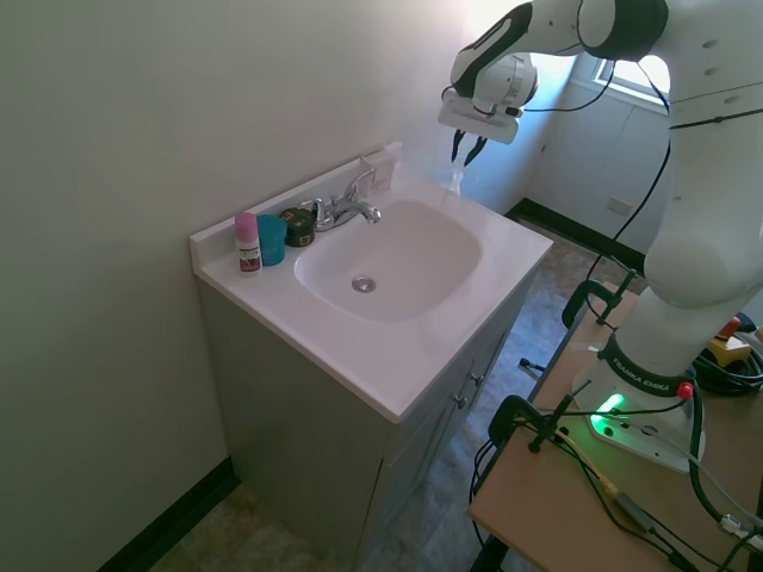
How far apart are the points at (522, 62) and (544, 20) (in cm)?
19.6
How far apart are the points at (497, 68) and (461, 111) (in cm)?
19.6
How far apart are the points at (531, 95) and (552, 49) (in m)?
0.183
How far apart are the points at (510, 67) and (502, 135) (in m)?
0.224
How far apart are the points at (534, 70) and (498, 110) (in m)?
0.142
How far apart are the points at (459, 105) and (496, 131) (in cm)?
11.3
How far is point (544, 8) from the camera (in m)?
0.748
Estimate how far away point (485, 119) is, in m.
1.122
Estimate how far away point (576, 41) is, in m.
0.741
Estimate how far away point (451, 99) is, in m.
1.097
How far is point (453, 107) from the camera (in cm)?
111.3
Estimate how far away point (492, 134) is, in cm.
114.3
